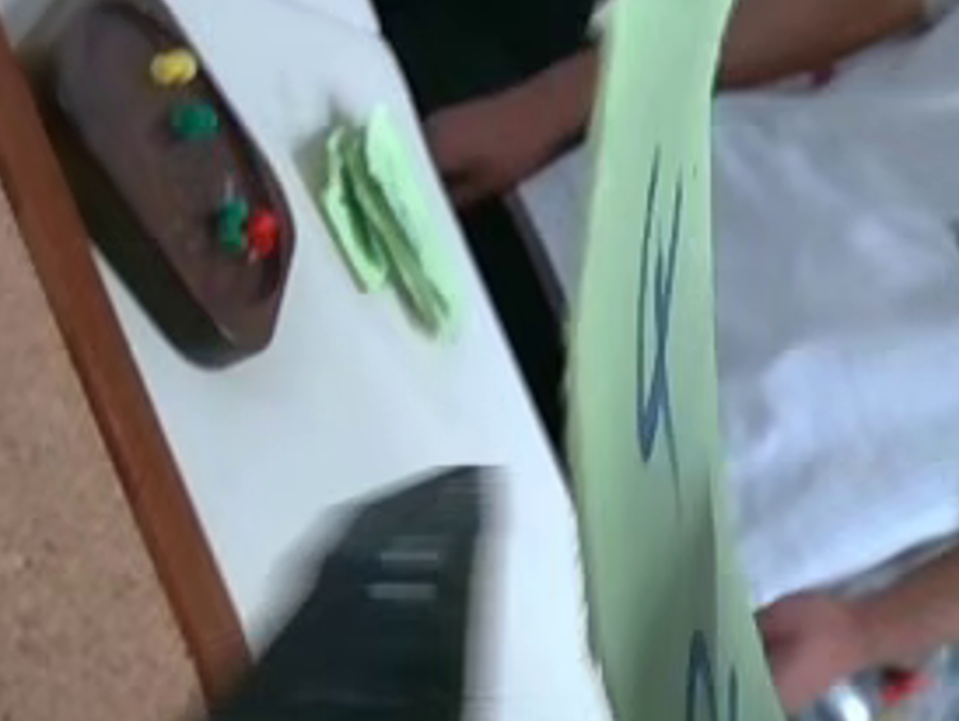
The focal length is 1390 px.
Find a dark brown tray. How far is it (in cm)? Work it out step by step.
Pixel: (152, 187)
Endpoints: (57, 4), (268, 339)
Size in the image = sqrt((268 - 57)**2 + (339 - 4)**2) = 396 px
Physical size ~ 9.2 cm
Distance from the camera = focal length * physical size / size in the image = 1390 * 9.2 / 396 = 32.3 cm
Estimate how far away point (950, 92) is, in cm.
89.4
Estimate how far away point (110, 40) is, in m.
0.329
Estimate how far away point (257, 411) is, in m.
0.354
